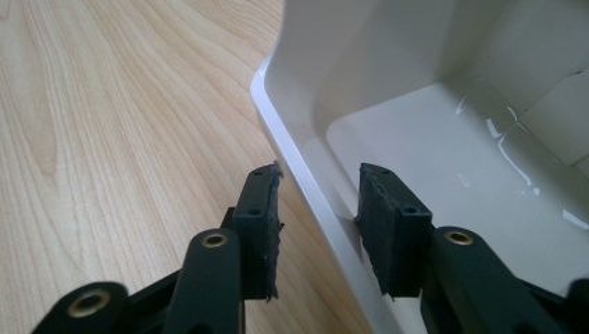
Query: From the spot at pixel (448,32), how far is the spot at pixel (110,142), in inches?
Result: Around 7.8 in, point to point.
Query: From the spot at pixel (513,305), how far is the spot at pixel (147,156), in inches?
Result: Around 6.4 in, point to point.
Query: From the spot at pixel (539,171), how far is the spot at pixel (391,159), in inches?
Result: Around 3.3 in, point to point.
Query: How far is the spot at pixel (564,139) from me, looking through this camera, in inches?
Result: 6.5 in, roughly.
